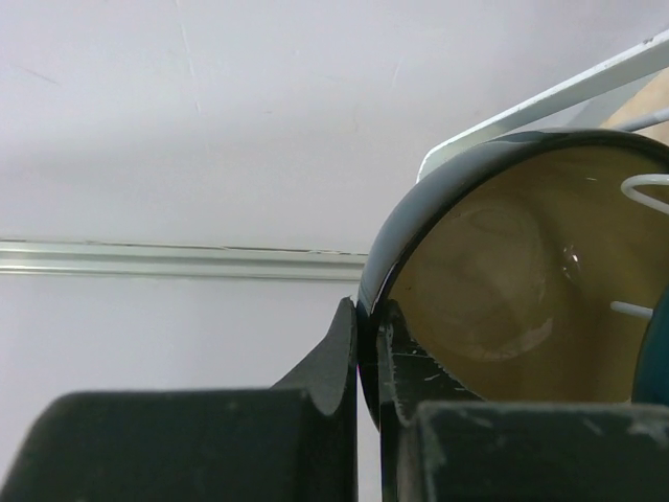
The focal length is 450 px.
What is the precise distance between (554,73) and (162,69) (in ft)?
0.767

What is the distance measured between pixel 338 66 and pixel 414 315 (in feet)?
0.557

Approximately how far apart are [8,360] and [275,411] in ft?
1.893

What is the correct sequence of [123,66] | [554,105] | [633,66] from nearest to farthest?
[633,66] → [554,105] → [123,66]

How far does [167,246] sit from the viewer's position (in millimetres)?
525

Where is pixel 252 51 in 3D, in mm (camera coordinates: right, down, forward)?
(-46, -112, 258)

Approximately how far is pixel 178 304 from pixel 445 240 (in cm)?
43.4

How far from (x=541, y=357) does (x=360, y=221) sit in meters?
0.306

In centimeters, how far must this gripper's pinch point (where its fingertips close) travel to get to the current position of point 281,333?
40.3

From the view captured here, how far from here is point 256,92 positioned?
0.290 meters

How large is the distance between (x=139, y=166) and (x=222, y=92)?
11.9cm

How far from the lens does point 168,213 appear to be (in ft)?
1.470

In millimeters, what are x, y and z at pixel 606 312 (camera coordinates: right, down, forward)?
(104, 24, 164)

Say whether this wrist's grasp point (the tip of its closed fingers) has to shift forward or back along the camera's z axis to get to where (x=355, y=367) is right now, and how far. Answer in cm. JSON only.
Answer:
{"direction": "back", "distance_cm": 5.9}

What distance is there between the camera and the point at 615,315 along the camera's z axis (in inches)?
6.41

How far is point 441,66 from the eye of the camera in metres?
0.263

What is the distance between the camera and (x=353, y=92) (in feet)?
0.943

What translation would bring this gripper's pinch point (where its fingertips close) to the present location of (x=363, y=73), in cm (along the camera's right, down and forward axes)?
(0.5, -12.6, 12.2)

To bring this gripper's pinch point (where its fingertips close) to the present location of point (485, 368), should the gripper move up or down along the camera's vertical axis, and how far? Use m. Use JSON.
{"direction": "down", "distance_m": 0.027}

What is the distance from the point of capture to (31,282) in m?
0.523

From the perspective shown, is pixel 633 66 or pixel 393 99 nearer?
pixel 633 66

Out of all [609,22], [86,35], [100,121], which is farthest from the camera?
[100,121]

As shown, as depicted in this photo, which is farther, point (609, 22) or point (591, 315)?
point (609, 22)

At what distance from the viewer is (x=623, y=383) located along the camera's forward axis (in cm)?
15.8

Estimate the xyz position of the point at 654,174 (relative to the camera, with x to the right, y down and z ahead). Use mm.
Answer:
(93, -22, 123)

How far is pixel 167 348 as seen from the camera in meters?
0.516
